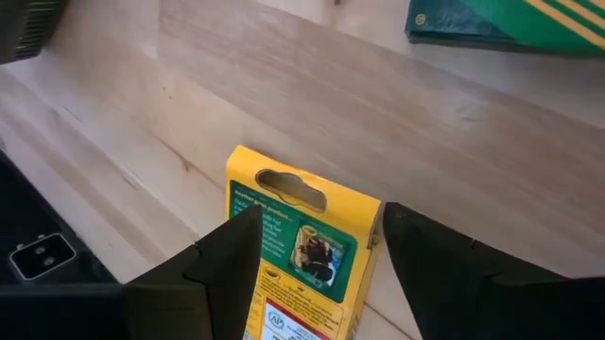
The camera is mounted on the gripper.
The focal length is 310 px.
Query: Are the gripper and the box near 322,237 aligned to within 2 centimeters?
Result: Yes.
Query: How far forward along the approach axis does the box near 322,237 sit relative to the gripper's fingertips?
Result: 0.5 centimeters.
